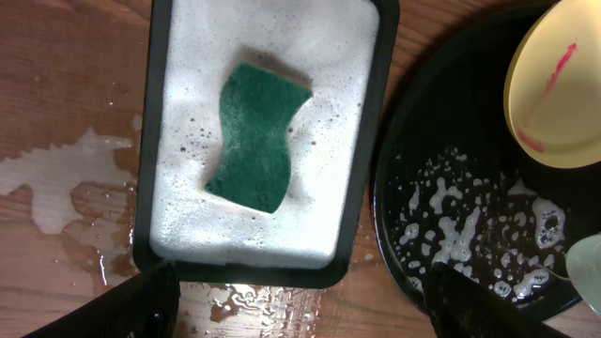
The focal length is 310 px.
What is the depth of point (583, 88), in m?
0.32
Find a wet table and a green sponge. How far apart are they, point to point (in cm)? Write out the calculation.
Wet table: pixel (56, 94), depth ≈ 25.0 cm
Green sponge: pixel (258, 139), depth ≈ 26.2 cm
Difference in the image plane ≈ 17.0 cm
Depth difference = 26.2 - 25.0 = 1.2 cm
Total distance = √(difference in the image plane² + depth difference²) = √(17.0² + 1.2²) = 17.0 cm
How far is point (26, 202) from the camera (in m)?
0.26
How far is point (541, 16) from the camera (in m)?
0.27
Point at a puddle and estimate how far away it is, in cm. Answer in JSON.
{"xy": [56, 183], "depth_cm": 26.2}
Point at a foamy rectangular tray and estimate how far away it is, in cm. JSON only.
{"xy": [243, 273], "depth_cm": 28.9}
